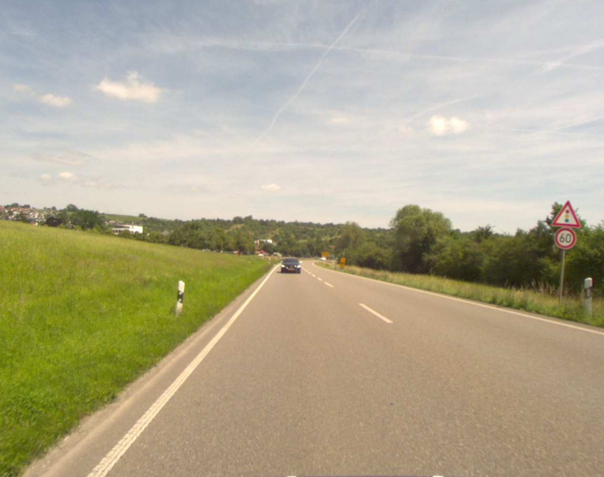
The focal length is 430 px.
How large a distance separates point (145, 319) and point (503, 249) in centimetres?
5918

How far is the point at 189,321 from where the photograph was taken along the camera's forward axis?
9579 millimetres

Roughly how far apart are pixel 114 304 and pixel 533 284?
53389mm

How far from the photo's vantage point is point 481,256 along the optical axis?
6389 centimetres

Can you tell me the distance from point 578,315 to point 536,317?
1.11 metres

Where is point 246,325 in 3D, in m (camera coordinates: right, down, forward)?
(-1.37, 2.11, 10.37)

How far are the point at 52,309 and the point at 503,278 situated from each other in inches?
2311

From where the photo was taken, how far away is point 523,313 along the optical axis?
11927 millimetres

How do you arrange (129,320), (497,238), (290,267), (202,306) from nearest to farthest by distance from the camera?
(129,320) → (202,306) → (290,267) → (497,238)

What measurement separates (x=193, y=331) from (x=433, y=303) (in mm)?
8987

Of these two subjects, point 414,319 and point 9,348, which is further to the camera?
point 414,319

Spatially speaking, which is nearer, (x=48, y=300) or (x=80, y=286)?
(x=48, y=300)

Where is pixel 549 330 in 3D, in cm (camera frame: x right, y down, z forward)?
(536, 201, 943)

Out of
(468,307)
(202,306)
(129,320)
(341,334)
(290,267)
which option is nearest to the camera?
(341,334)

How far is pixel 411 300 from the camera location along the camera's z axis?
15.5 meters

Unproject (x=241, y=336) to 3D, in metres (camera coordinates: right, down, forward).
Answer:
(-1.28, 2.06, 8.91)

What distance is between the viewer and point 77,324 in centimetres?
871

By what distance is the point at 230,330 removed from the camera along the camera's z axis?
31.6 feet

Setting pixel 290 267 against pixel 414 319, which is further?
pixel 290 267

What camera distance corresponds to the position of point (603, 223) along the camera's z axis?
43.9 m

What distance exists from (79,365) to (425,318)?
26.9ft

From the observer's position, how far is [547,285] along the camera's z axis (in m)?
50.9

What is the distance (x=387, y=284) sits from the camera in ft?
85.0
